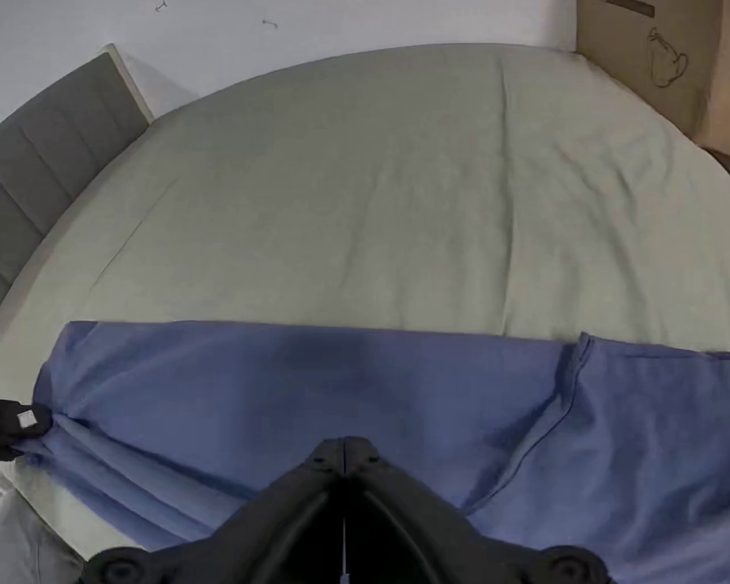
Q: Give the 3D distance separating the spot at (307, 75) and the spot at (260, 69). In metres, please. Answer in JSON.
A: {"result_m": 0.293}
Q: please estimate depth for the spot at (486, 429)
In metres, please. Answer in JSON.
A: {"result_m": 0.160}
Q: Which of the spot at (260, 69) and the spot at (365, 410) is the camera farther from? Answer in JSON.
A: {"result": "spot at (260, 69)"}
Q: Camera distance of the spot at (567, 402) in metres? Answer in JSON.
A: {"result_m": 0.156}
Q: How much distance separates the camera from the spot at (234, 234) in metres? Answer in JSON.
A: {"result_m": 0.314}
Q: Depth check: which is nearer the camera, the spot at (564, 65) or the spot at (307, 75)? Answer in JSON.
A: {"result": "spot at (564, 65)"}
